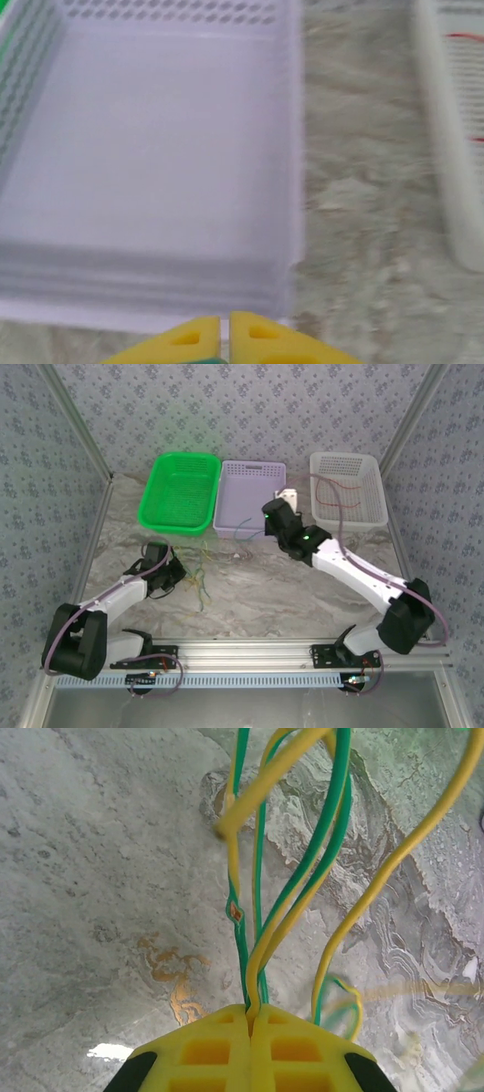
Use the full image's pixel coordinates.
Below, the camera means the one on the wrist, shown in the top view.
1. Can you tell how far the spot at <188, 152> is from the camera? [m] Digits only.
0.385
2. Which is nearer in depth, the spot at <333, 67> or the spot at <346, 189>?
spot at <346, 189>
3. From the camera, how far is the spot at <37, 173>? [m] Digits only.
0.369
